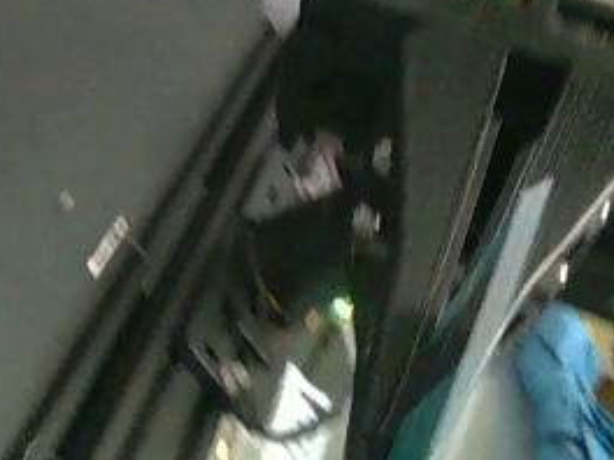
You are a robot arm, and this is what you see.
| viewer distance to the spot at pixel 119,131 | 46.8 cm |
| the spot at pixel 280,331 z-depth | 51.1 cm |
| nearer item, the spot at pixel 303,303 vs the spot at pixel 384,184 | the spot at pixel 384,184 |
| distance the spot at pixel 303,303 to the spot at pixel 243,177 | 9.8 cm |
| the spot at pixel 243,177 depth value | 55.4 cm |
| the spot at pixel 1,103 range from camera | 39.7 cm |
| straight-line distance the spot at pixel 384,184 to the spot at pixel 222,410 | 27.5 cm |
